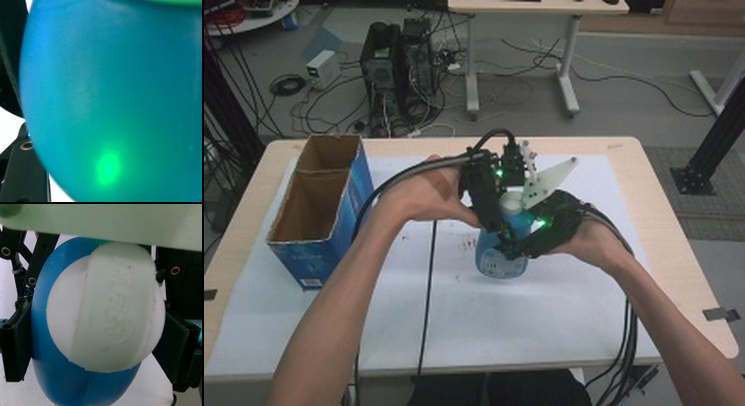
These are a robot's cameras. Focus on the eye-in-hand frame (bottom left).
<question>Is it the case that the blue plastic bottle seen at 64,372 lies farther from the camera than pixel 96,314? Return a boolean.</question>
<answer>True</answer>
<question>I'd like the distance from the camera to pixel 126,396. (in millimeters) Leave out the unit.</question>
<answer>297</answer>
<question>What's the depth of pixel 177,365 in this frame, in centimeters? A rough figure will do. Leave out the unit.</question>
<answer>9</answer>
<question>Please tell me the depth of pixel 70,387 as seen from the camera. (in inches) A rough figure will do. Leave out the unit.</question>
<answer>3</answer>
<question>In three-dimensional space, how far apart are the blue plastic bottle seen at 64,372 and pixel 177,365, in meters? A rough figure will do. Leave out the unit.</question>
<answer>0.05</answer>
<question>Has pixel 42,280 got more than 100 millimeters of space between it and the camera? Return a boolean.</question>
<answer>False</answer>
